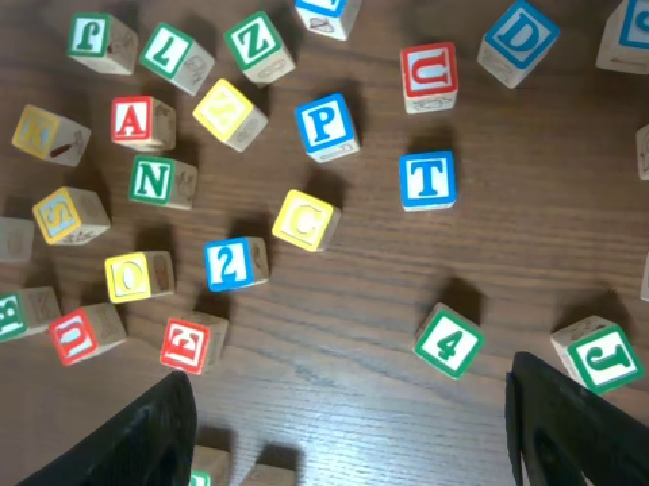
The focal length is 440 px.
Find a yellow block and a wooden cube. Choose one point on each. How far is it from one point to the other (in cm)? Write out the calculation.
Yellow block: at (222, 112), depth ≈ 27.2 cm
Wooden cube: at (50, 137), depth ≈ 29.4 cm
Gap in the image plane ≈ 12.3 cm
Depth gap = 29.4 − 27.2 = 2.2 cm
Straight-line distance = √(gap in the image plane² + depth gap²) = √(12.3² + 2.2²) = 12.5 cm
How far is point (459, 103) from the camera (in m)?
0.275
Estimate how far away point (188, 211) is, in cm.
30.7
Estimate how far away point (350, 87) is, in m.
0.288
